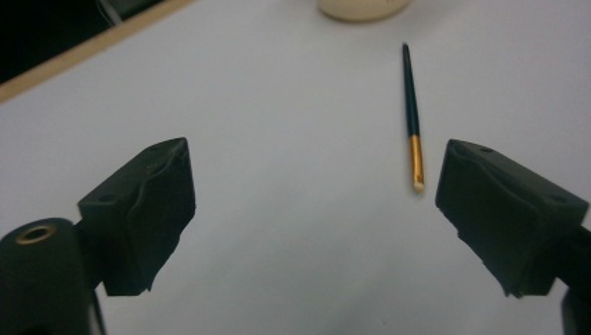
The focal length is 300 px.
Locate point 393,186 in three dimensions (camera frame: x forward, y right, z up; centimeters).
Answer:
(18.2, 5.9, -1.1)

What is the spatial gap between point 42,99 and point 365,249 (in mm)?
345

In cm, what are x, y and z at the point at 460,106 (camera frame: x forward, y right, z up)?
(20.8, 11.4, 4.2)

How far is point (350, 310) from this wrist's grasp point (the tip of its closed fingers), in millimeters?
78

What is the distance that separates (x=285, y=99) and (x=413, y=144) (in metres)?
0.10

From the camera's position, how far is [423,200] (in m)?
0.17

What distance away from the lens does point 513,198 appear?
2.76 inches

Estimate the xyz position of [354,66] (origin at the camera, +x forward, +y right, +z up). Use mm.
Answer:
(252, 49, 84)

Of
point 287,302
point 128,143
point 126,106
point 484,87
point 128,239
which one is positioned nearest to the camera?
point 128,239

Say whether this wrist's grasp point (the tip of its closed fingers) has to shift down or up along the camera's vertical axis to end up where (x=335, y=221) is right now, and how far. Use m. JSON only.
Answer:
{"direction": "down", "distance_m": 0.029}

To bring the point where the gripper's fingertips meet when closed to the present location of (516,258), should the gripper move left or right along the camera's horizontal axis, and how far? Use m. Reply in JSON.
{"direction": "right", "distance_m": 0.042}

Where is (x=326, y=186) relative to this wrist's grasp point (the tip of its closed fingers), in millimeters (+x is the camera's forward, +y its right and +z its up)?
(78, 10, -10)

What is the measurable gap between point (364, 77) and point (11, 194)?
0.950 ft

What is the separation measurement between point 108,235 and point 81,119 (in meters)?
0.26

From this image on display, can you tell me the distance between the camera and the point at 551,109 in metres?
0.19

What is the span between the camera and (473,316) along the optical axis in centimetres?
13.7

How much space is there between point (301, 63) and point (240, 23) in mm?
109

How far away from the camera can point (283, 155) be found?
0.689ft

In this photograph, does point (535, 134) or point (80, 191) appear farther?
point (80, 191)

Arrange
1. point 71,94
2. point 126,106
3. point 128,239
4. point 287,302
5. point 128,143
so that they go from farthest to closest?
1. point 71,94
2. point 126,106
3. point 128,143
4. point 287,302
5. point 128,239

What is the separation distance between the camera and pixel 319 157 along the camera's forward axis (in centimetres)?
20.4

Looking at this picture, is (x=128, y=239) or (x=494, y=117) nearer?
(x=128, y=239)

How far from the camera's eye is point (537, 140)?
184 mm

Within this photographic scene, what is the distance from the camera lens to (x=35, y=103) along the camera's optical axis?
302mm

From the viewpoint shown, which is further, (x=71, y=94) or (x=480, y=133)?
(x=71, y=94)

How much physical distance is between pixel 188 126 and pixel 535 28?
0.951 feet

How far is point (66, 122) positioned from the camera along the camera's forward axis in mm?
275
